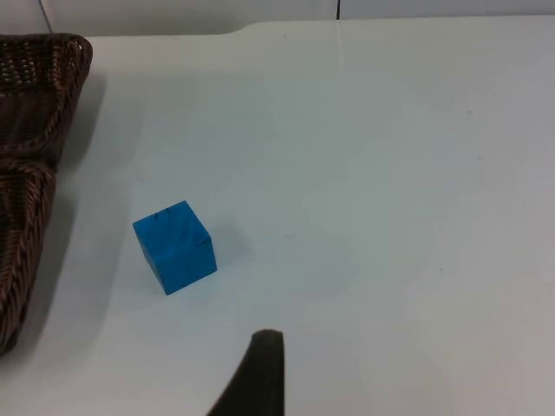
What distance separates the surface at (452, 13) from the camera? Give it in cm. Just the number.
72.1
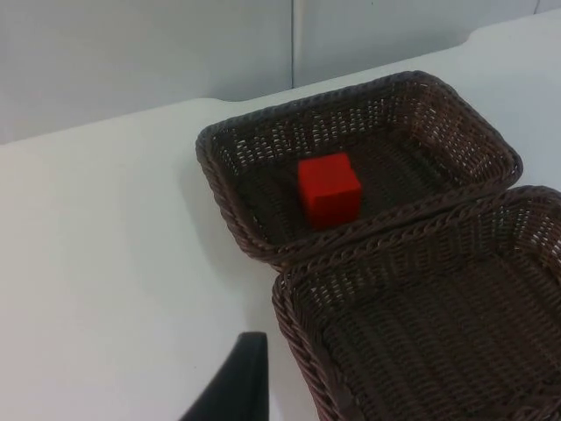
What distance separates the white table at pixel (106, 264) from the camera? Give it in cm. Just the number.
53.8
